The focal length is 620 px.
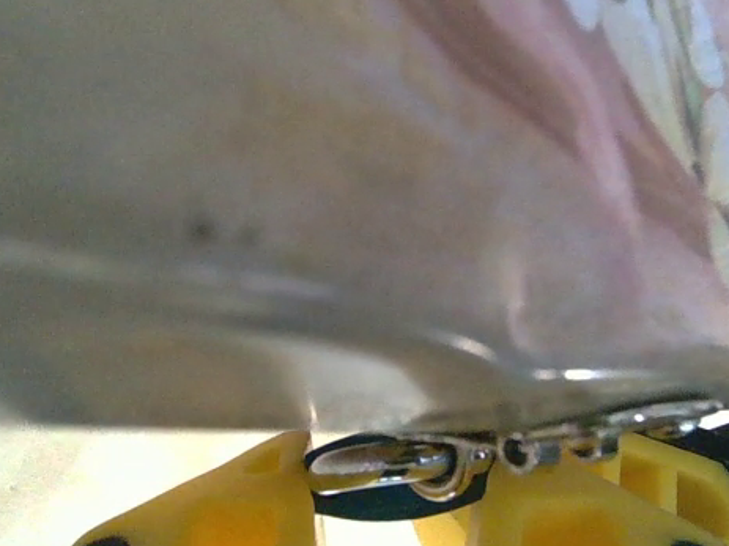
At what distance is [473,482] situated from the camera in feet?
0.26

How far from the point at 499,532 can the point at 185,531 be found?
3.5 centimetres

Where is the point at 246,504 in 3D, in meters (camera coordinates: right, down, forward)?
(-0.014, 0.027, 0.074)

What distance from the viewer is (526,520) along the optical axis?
72mm

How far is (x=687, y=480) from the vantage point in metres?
0.12

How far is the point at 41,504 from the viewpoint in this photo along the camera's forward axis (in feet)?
0.41

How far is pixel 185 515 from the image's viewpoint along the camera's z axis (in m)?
0.07

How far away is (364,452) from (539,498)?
0.02 m

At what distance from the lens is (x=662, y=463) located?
121mm

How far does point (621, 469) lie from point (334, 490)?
71mm

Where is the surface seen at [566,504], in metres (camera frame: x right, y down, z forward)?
(0.023, 0.027, 0.072)

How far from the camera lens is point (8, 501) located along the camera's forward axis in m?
0.12

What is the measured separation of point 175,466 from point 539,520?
3.84 inches

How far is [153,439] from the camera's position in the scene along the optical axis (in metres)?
0.14

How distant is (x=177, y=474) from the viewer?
0.476ft

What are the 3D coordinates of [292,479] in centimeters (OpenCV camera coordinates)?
(-0.9, 2.6, 7.9)
